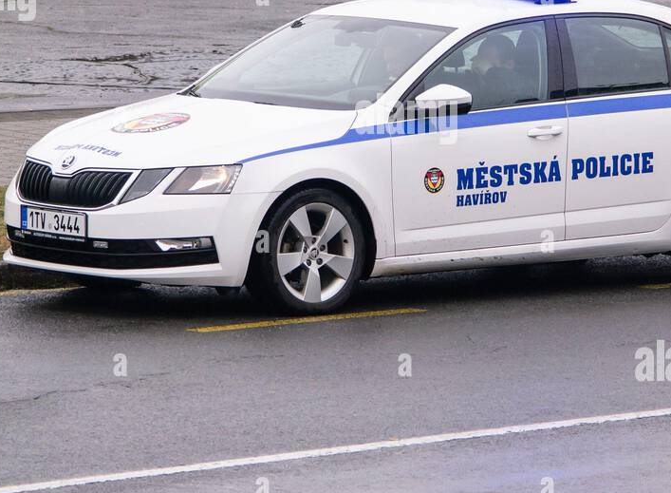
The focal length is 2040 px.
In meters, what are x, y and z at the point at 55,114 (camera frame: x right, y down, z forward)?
(-2.16, -1.02, 15.80)

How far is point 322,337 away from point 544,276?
2.22 metres

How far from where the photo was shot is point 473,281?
11185 millimetres

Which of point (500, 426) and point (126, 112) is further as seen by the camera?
point (126, 112)

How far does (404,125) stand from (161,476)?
10.9 ft

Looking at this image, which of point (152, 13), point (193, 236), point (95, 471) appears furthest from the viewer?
point (152, 13)

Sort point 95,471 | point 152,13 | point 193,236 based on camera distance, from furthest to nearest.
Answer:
point 152,13, point 193,236, point 95,471

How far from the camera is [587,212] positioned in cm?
1053

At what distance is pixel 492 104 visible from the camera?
10.3 metres

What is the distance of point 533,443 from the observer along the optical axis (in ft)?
25.1

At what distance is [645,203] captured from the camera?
35.0ft

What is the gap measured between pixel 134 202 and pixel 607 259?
342 centimetres

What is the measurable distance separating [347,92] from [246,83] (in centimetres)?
73

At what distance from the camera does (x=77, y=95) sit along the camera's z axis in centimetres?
1686

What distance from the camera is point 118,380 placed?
341 inches

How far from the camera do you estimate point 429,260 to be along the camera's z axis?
10.1 metres

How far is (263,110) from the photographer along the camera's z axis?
1017 cm

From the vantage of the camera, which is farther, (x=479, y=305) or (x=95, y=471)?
(x=479, y=305)

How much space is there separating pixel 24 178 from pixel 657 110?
331 cm

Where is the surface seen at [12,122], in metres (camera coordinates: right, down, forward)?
(-2.44, -0.94, 15.45)

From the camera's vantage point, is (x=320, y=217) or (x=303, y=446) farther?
(x=320, y=217)

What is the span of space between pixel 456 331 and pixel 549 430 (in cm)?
196

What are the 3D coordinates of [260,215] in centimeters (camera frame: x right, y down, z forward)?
(-36, -15, 968)
